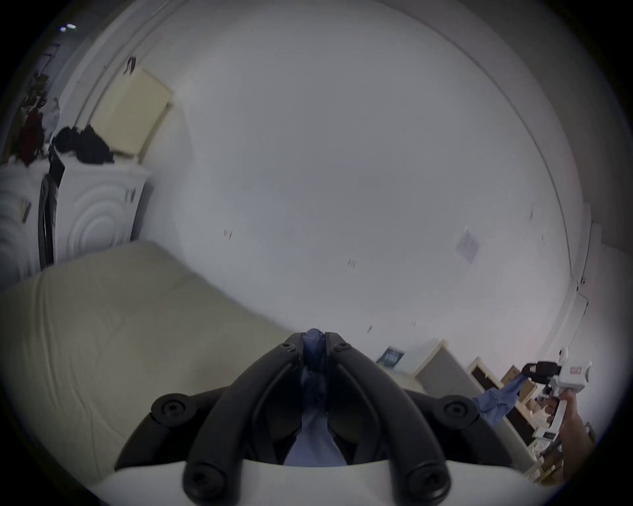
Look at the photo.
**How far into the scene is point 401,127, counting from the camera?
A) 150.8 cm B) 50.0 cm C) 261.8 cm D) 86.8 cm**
D

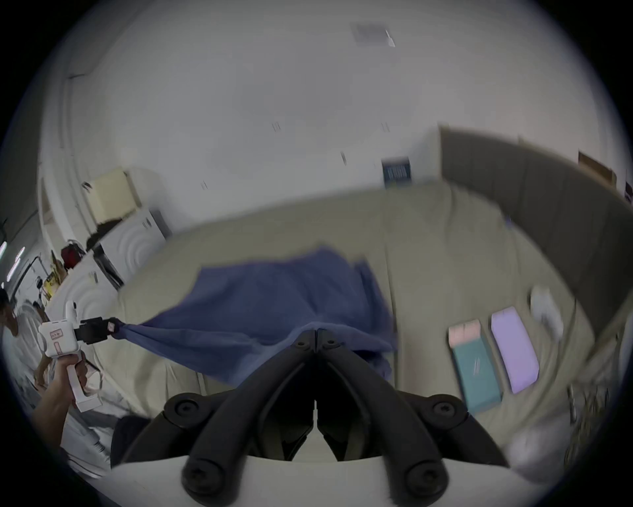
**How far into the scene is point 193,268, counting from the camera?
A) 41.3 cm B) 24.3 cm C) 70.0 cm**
C

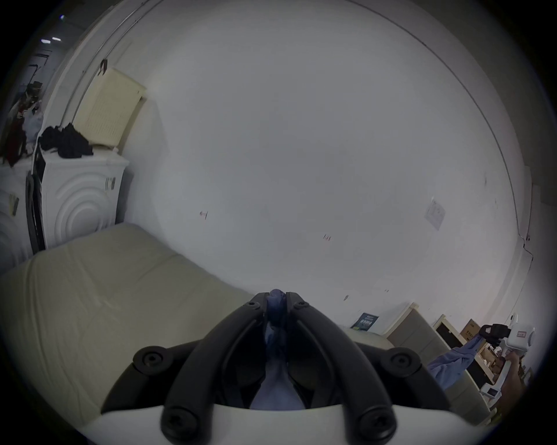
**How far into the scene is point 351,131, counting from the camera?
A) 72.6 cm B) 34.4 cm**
A

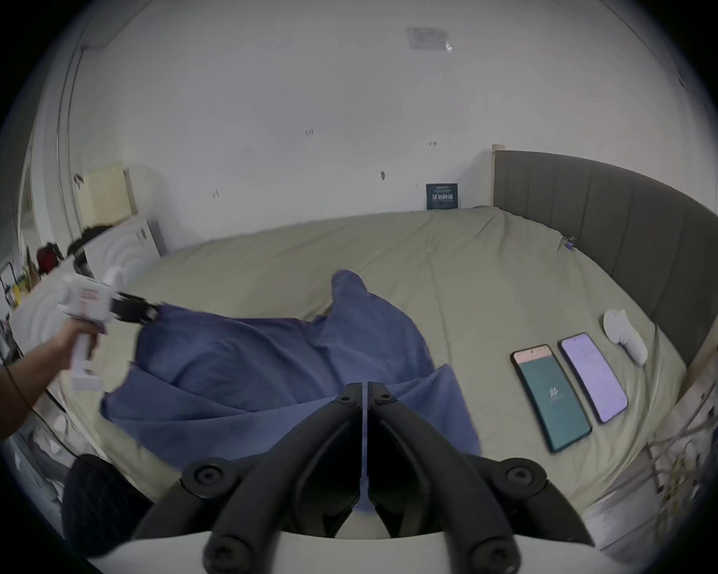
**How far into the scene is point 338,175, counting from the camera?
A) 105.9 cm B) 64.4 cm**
A

